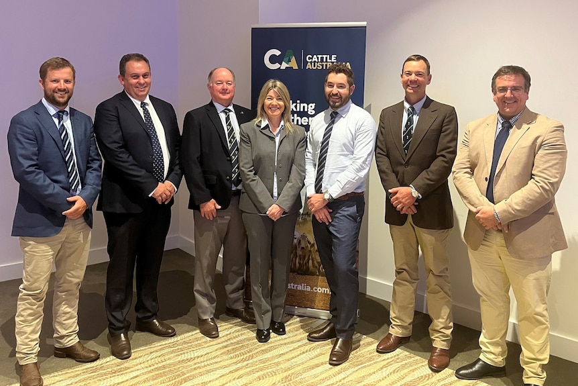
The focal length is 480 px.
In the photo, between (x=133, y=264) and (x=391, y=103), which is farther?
(x=391, y=103)

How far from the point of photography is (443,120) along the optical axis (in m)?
3.05

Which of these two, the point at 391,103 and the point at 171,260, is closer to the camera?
the point at 391,103

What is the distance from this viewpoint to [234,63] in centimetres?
484

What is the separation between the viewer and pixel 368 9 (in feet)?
13.9

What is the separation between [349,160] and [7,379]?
2.50 meters

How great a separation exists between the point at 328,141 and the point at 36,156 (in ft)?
5.91

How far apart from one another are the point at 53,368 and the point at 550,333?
3309 mm

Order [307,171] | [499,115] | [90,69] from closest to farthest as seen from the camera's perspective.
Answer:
[499,115] < [307,171] < [90,69]

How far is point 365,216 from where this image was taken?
4434mm

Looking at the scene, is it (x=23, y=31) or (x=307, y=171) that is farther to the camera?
(x=23, y=31)

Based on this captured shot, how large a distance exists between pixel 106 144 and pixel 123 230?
0.58 m

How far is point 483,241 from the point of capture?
2900mm

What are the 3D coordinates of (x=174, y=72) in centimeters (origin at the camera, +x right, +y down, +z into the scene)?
(-135, -143, 571)

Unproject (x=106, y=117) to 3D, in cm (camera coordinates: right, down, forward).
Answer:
(-121, -50, 320)

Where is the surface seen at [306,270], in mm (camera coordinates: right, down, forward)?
(145, 636, 3945)

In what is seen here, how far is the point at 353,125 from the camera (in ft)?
10.5

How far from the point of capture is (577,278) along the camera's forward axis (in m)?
3.20

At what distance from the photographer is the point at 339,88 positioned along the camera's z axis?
3182 millimetres

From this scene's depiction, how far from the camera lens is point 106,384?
2867 mm

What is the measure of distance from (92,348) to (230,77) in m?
2.13

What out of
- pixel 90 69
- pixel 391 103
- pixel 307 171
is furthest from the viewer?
pixel 90 69

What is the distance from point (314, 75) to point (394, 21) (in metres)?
0.88
